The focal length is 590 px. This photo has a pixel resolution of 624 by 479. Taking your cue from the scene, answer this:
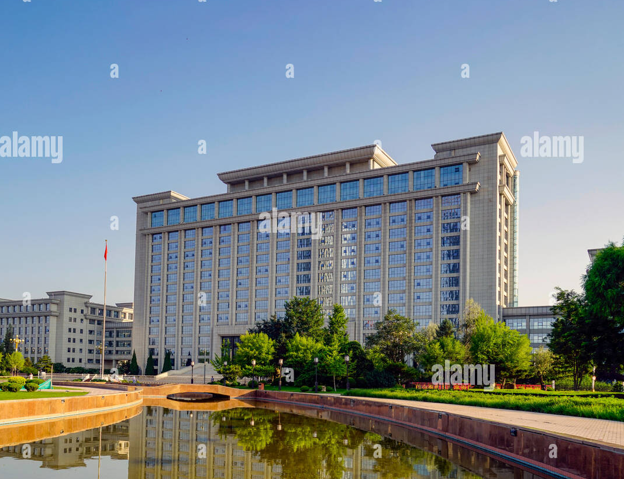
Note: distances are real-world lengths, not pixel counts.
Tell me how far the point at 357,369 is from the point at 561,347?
66.0 feet

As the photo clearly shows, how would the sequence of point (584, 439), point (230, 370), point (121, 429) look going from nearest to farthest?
point (584, 439), point (121, 429), point (230, 370)

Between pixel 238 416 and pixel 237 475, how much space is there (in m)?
23.5

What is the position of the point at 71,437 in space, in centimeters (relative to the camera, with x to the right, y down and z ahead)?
(-1123, 924, 2695)

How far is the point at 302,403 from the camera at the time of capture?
52752 millimetres

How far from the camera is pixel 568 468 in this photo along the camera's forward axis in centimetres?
1801

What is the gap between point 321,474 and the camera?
61.5 feet

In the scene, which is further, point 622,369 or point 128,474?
point 622,369

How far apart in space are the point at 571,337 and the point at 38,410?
147 ft

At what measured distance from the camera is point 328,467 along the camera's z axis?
20.2 meters

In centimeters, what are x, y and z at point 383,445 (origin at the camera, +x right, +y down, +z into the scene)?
(323, 927, 2646)

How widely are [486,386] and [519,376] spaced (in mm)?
5888

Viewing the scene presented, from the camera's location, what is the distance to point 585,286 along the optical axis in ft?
155

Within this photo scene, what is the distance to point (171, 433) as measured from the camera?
30587mm

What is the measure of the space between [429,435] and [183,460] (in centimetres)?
1403

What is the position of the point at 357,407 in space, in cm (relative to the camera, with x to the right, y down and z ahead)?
(331, 1243, 4335)

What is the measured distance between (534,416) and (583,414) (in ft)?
7.82

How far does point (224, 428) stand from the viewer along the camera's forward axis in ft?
108

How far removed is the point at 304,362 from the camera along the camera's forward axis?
63016 mm

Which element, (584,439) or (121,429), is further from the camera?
(121,429)

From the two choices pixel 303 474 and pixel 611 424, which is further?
pixel 611 424

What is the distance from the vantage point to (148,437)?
28416 mm

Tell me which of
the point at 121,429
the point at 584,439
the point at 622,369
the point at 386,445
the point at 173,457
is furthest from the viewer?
the point at 622,369
